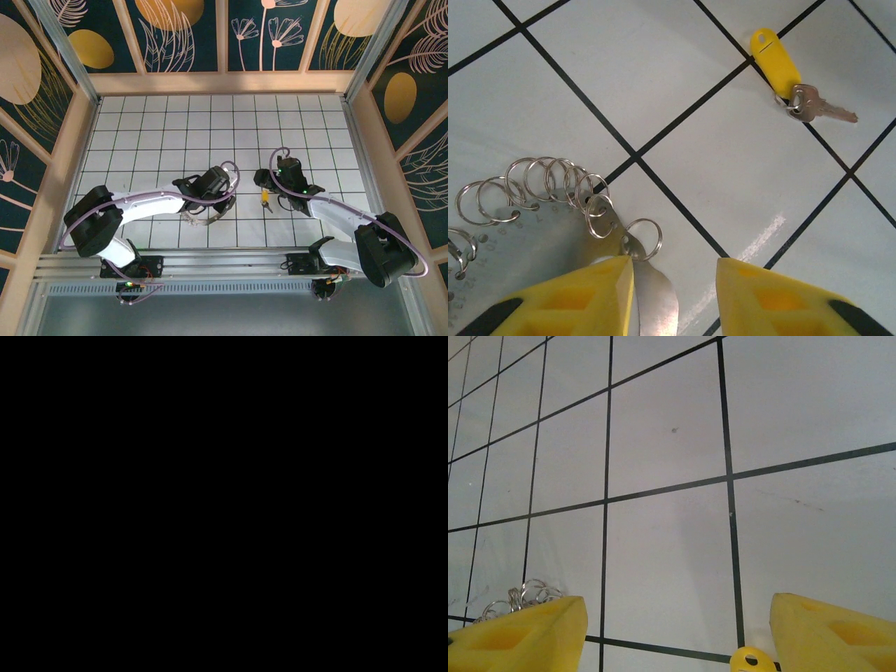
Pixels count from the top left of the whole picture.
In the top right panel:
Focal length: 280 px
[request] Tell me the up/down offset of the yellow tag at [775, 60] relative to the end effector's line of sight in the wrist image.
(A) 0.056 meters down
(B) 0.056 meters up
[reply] (B)
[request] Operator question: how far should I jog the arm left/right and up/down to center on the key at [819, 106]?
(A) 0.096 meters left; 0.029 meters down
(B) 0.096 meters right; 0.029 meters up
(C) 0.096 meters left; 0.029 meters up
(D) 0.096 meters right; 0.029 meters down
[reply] (B)
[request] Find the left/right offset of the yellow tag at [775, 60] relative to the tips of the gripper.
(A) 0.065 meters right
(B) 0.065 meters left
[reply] (A)
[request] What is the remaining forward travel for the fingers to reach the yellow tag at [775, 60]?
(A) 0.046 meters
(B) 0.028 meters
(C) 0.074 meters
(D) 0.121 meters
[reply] (D)
